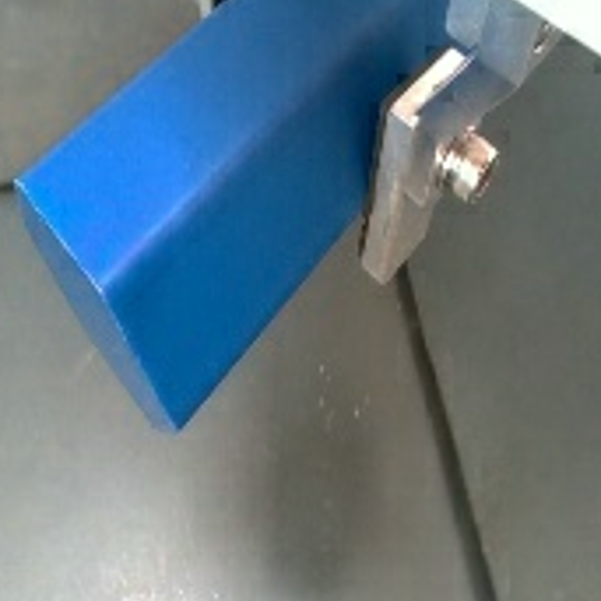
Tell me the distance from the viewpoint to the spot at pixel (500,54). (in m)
0.114 m.
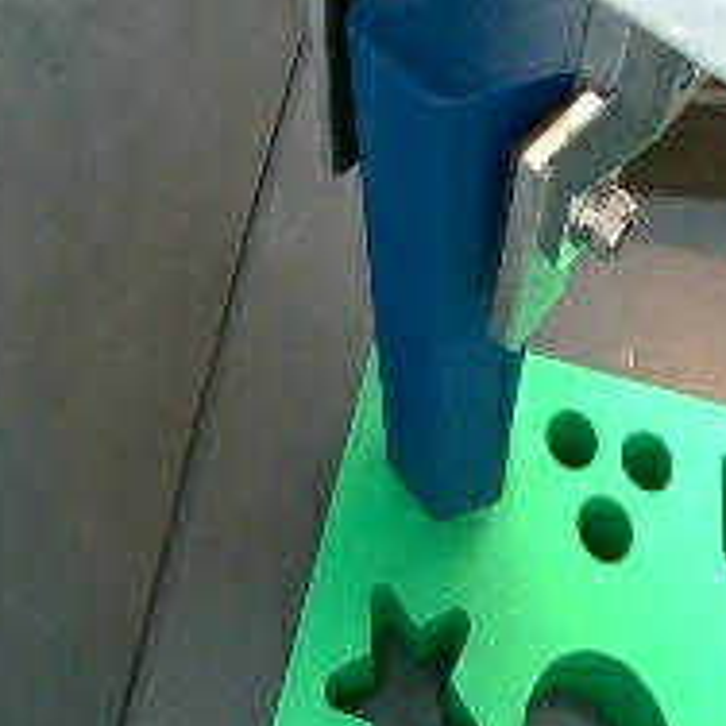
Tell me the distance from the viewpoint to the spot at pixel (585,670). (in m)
0.233 m.
